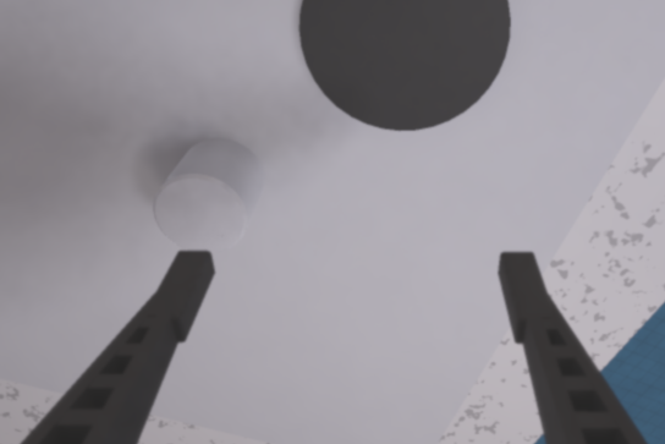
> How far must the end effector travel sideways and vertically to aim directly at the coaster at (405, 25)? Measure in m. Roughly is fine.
0.01 m right and 0.03 m up
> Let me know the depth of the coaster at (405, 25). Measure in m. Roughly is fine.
About 0.24 m
